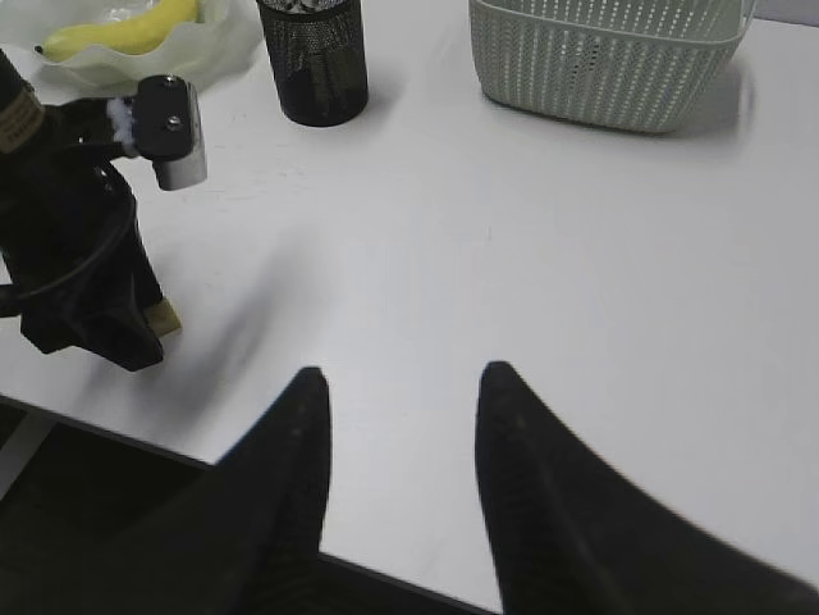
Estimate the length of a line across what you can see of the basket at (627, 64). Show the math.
True span ≈ 18.2 cm
Opposite edges: (476, 66), (722, 66)
Span in the image = 722 - 476 = 246 px
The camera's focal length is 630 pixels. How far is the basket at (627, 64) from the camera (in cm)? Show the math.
Distance = focal length * true span / span in the image = 630 * 18.2 / 246 = 46.6 cm
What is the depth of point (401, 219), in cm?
45.9
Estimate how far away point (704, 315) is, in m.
0.40
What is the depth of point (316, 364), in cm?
38.7
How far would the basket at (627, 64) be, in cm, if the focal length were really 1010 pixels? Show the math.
Distance = focal length * true span / span in the image = 1010 * 18.2 / 246 = 74.7 cm
